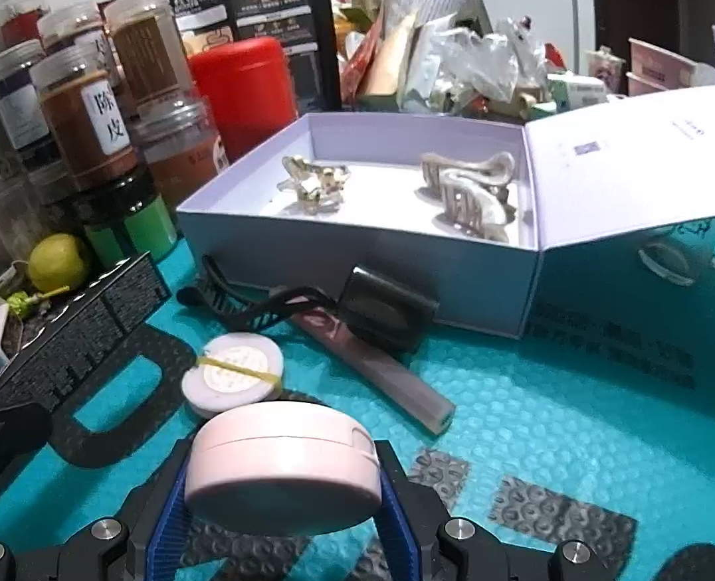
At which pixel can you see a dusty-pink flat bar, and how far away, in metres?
(379, 376), 0.191 metres

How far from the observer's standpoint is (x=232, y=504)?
0.270 feet

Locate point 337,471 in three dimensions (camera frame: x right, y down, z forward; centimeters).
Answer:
(-0.3, 3.7, 7.9)

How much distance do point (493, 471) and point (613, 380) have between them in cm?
9.3

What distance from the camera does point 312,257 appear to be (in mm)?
234

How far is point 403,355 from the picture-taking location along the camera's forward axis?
210 mm

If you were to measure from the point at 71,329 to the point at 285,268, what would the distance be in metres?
0.137

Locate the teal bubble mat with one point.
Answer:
(591, 453)

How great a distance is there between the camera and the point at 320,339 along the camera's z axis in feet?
0.718

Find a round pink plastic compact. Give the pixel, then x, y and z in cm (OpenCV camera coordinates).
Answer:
[282,469], at (-1.4, 3.6, 7.5)

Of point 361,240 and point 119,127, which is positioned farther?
point 119,127

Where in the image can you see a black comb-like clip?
(245, 311)

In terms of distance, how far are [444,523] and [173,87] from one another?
0.358 metres

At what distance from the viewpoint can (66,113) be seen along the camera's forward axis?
0.748 feet

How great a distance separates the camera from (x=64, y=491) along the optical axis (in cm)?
14.6

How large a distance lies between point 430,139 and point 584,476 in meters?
0.324

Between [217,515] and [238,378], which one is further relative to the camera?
[238,378]

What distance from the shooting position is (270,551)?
133 mm

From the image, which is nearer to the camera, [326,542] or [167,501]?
[167,501]

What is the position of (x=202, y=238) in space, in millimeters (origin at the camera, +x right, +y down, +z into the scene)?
(-101, -36, 255)

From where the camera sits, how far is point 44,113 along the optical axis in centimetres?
22.8
